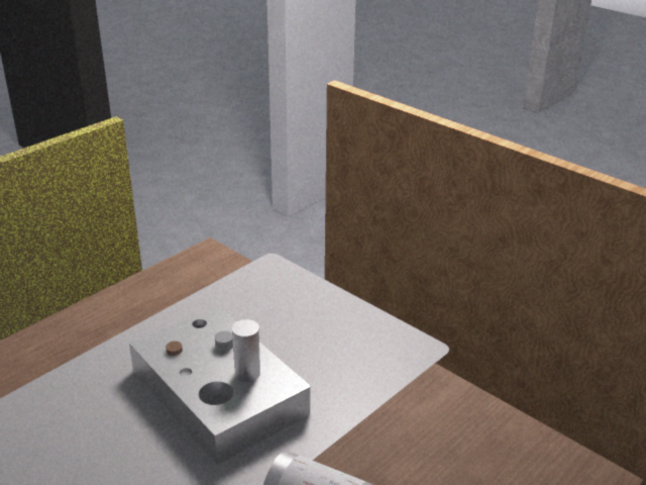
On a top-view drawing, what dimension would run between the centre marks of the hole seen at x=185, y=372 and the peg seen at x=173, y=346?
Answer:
4.4cm.
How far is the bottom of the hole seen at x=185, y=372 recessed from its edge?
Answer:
0.4cm.
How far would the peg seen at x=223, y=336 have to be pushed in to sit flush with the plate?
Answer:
1.4cm.
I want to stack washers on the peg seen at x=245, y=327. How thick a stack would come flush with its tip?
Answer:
6.8cm.
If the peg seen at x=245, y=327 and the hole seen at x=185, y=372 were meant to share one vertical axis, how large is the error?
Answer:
7.3cm.
